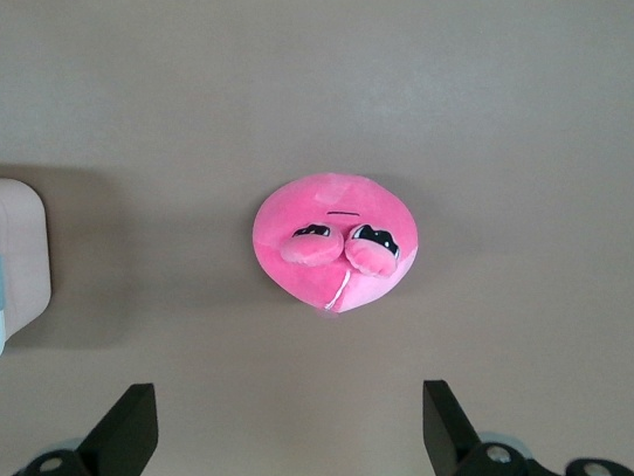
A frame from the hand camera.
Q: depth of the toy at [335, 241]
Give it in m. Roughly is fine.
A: 0.43 metres
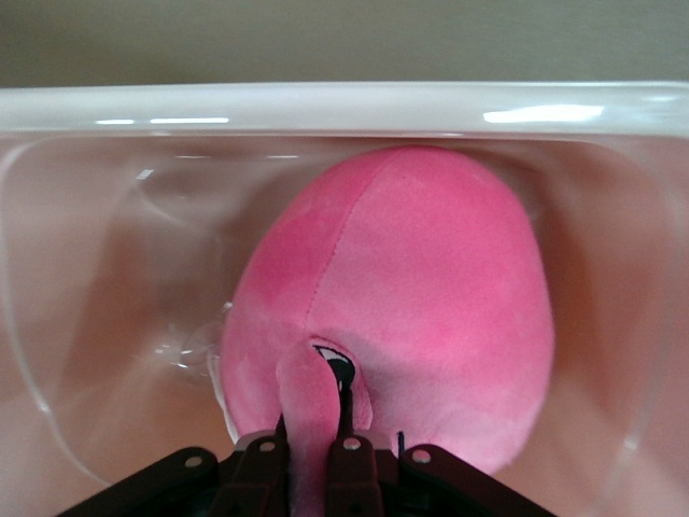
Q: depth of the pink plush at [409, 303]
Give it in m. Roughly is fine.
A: 0.16 metres
